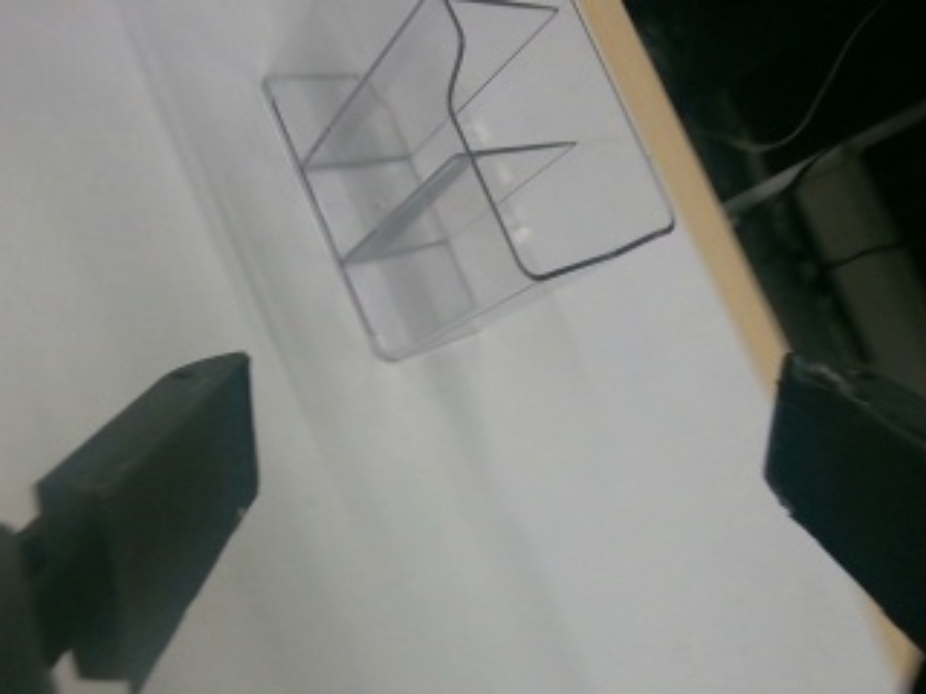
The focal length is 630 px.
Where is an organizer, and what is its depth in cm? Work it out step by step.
Pixel: (525, 209)
Opposite edges: (312, 203), (605, 78)
Size in pixels = √((605 - 312)² + (203 - 78)²) = 319 px
Actual size ≈ 11.5 cm
Depth = focal length × actual size / size in pixels = 630 × 11.5 / 319 = 22.7 cm
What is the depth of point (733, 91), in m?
1.512
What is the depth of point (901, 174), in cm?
136.3
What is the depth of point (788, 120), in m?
1.525
